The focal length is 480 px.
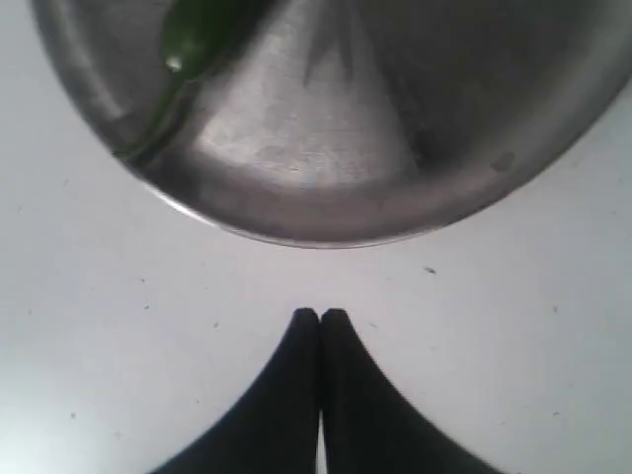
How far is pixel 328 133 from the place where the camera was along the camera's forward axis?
22.2 cm

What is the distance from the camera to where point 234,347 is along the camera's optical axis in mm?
258

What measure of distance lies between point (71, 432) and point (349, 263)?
20.0 cm

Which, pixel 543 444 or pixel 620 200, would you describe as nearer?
pixel 620 200

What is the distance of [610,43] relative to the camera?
0.631ft

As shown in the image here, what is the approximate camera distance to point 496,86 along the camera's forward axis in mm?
206

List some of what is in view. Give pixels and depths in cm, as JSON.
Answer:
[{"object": "dark green pepper", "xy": [193, 35], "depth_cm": 20.7}, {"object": "round steel plate", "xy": [396, 148], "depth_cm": 21.9}]

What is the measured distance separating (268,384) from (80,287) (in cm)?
21.9

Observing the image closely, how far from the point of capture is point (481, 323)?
232 mm

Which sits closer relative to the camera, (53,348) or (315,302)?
(315,302)

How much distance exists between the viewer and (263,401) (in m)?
0.077

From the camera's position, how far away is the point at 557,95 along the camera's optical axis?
20.1 centimetres

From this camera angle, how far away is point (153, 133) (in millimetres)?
231

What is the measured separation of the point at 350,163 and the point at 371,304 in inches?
2.78

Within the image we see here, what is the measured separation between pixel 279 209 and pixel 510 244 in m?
0.107

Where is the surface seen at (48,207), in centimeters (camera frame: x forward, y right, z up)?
(25.7, -13.9, 0.4)

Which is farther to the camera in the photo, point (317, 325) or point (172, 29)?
point (172, 29)

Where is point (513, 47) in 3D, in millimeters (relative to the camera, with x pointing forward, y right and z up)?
(201, 82, 68)
